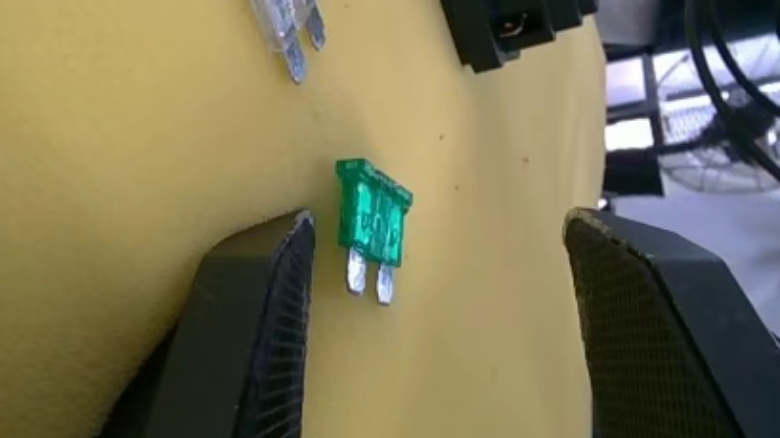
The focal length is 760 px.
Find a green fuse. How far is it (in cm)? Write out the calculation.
Pixel: (371, 217)
Endpoints: (372, 163), (380, 303)
Size in pixels = √((380 − 372)² + (303 − 163)²) = 140 px
Physical size ≈ 2.4 cm
Distance = focal length × physical size ÷ size in pixels = 760 × 2.4 ÷ 140 = 13.0 cm
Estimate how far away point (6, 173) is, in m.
0.067
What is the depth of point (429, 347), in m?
0.143
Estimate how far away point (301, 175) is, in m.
0.111
